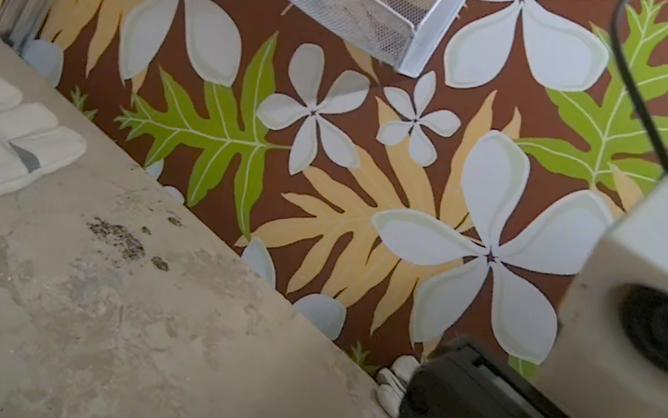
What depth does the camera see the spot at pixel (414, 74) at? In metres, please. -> 0.633 metres
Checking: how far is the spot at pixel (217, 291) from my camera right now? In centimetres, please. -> 58.6 centimetres
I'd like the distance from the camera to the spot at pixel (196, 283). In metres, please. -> 0.573 metres
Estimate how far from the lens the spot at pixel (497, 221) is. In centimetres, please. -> 67.7 centimetres
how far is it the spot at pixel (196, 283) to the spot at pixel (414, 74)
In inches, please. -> 12.3 inches
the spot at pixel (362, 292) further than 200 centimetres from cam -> No
